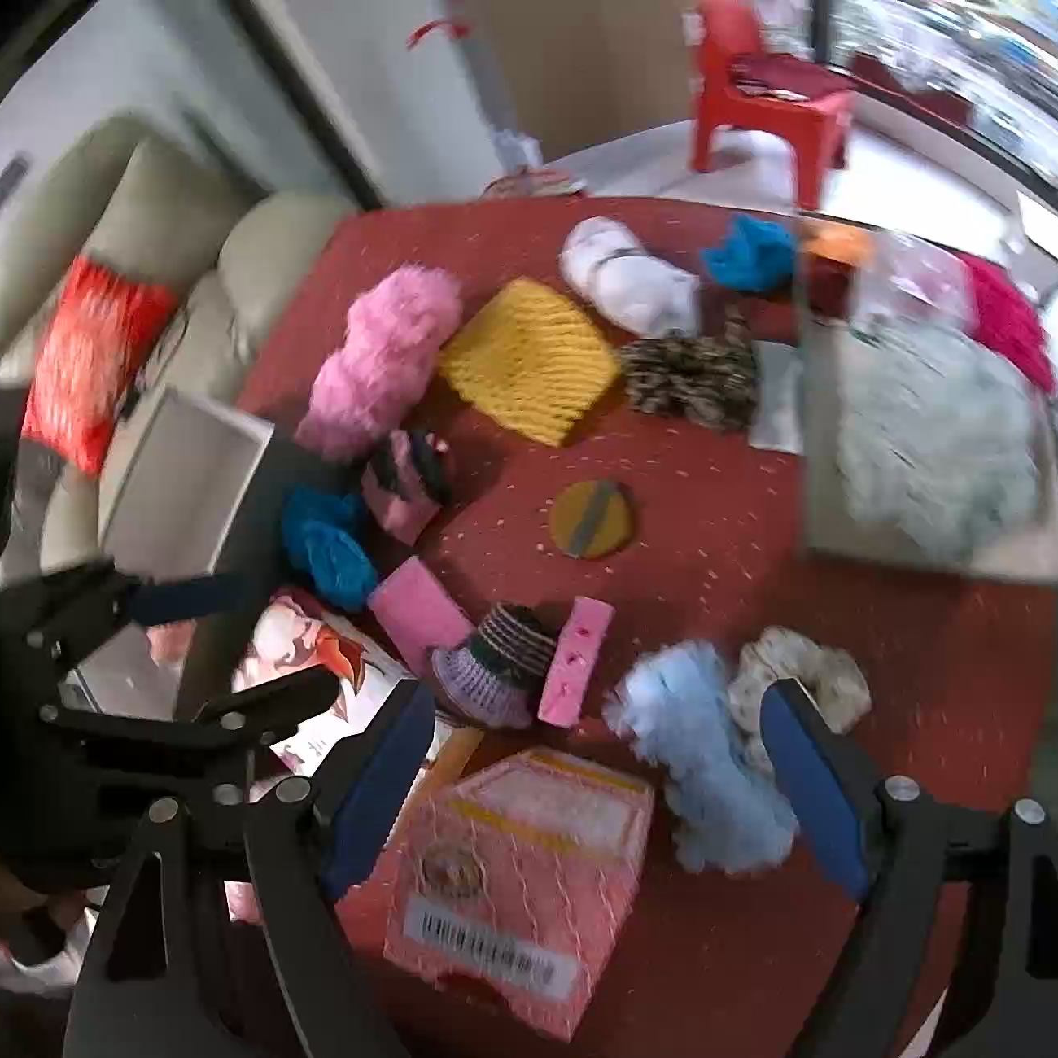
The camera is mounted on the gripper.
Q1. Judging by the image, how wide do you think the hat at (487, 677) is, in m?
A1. 0.062 metres

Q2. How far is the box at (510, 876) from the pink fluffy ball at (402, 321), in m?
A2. 0.316 metres

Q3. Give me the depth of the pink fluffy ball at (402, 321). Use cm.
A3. 28.9 centimetres

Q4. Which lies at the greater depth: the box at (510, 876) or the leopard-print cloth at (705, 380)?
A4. the leopard-print cloth

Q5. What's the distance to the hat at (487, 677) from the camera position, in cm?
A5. 24.2 centimetres

